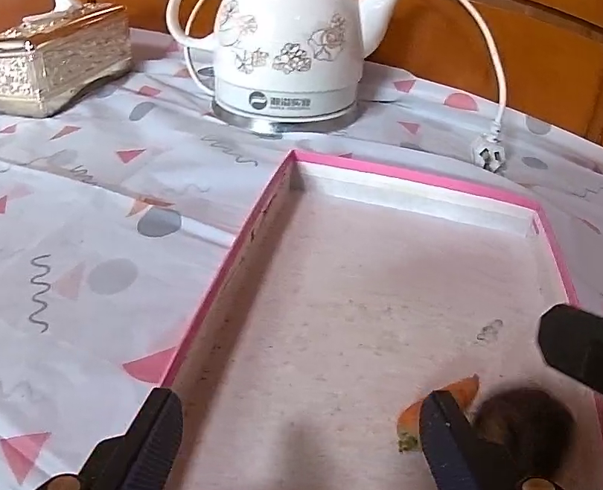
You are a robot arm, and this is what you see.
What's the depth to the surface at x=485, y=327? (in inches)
9.3 in
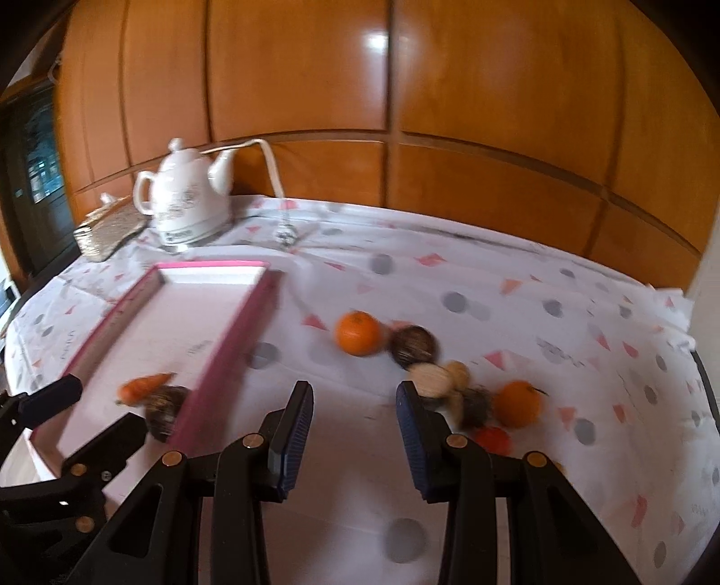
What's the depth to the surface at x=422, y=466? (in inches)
2.8 in
